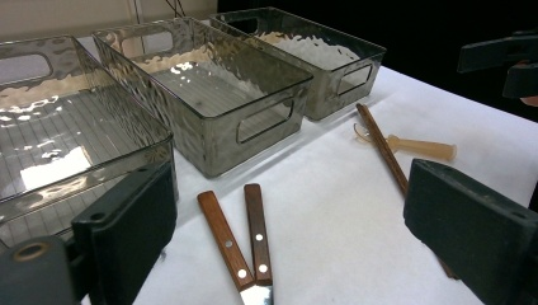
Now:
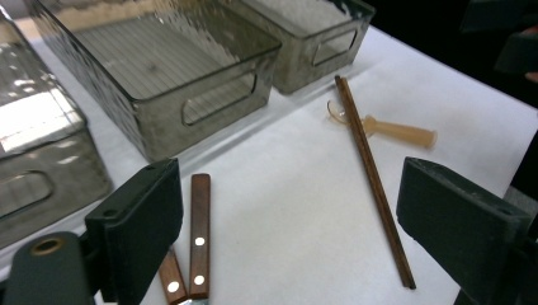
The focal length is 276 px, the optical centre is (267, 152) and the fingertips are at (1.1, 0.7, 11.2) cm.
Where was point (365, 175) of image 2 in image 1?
[395, 183]
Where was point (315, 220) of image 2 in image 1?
[356, 221]
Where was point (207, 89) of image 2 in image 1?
[256, 112]
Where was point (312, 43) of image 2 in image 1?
[337, 76]
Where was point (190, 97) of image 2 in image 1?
[243, 118]
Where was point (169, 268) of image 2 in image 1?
[236, 259]
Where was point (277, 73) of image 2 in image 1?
[308, 102]
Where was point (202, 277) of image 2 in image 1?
[265, 266]
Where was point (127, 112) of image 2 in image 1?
[193, 131]
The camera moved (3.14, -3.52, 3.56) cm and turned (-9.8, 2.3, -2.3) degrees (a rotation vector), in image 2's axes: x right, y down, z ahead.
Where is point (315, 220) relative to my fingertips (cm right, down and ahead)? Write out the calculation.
Same point in image 1: (356, 221)
Lens distortion: small
Without the rotation = (356, 221) rotated by (9.8, -2.3, 2.3) degrees = (340, 175)
Shift in y = 175 - 220 = -45 px
Pixels from centre = 175 - 152 = 23 px
Depth = (focal length · move down - pixels from centre · move ahead) / shift = (276 · (-3.52) - 23 · 3.56) / (-45) = (-971.52 - 81.88) / (-45) = -1053.4 / (-45) = 23.4 cm
Right of the camera = (x - centre x) · depth / focal length = (315 - 267) · 23.4 / 276 = 4.1 cm
Down from the camera = (y - centre y) · depth / focal length = (220 - 152) · 23.4 / 276 = 5.8 cm
Offset = (right, down, depth) - fingertips = (4.1, 5.8, 23.4) - (1.1, 0.7, 11.2) = (3.0, 5.1, 12.2) cm
If I closed now, would that point be between the fingertips? no
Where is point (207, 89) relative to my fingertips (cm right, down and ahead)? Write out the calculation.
Same point in image 1: (256, 112)
Lens distortion: small
Without the rotation = (256, 112) rotated by (9.8, -2.3, 2.3) degrees = (247, 61)
Shift in x = 247 - 207 = 40 px
Pixels from centre = 247 - 267 = -20 px
Depth = (focal length · move right - pixels from centre · move ahead) / shift = (276 · 3.14 - (-20) · 3.56) / 40 = (866.64 - (-71.2)) / 40 = 937.84 / 40 = 23.4 cm
Right of the camera = (x - centre x) · depth / focal length = (207 - 267) · 23.4 / 276 = -5.1 cm
Down from the camera = (y - centre y) · depth / focal length = (89 - 152) · 23.4 / 276 = -5.3 cm
Offset = (right, down, depth) - fingertips = (-5.1, -5.3, 23.4) - (1.1, 0.7, 11.2) = (-6.2, -6.0, 12.2) cm
If I closed now, would that point be between the fingertips? no
